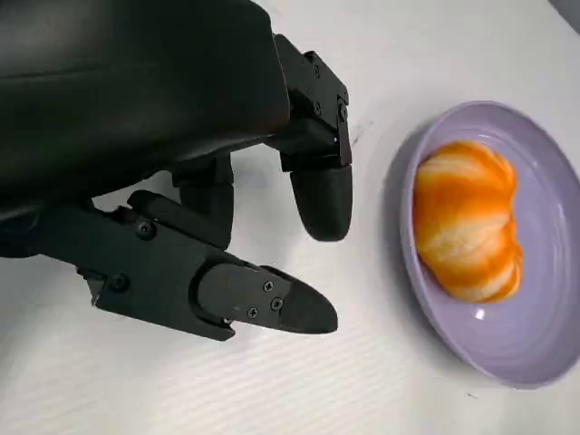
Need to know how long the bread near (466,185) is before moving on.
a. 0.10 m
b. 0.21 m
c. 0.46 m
a. 0.10 m
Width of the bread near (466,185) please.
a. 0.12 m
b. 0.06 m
b. 0.06 m
